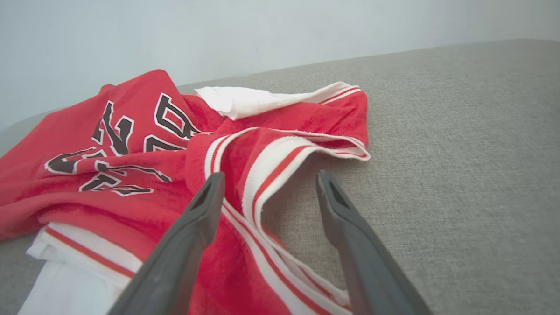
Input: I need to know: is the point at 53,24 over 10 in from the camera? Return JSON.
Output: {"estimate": true}
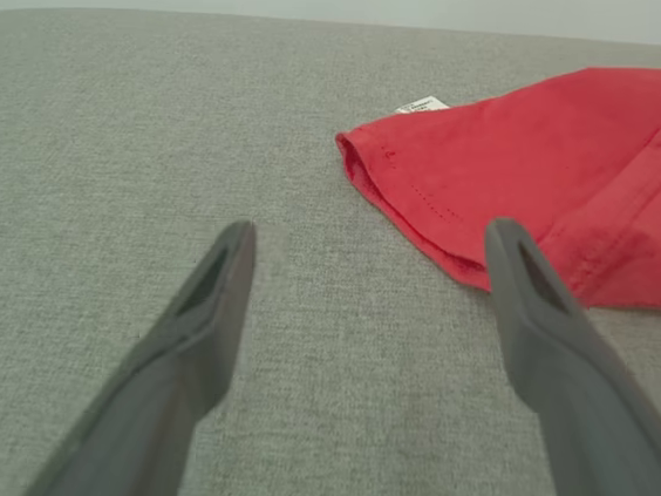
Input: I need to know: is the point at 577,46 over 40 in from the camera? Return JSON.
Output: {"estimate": false}
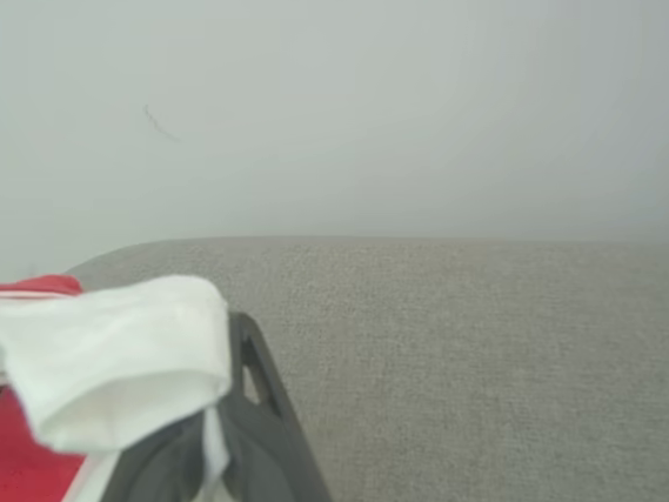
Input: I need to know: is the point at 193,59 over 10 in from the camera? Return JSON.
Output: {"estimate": true}
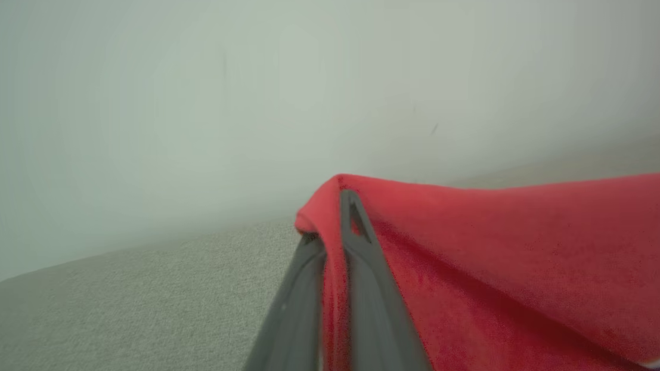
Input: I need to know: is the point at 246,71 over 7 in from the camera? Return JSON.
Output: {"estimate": true}
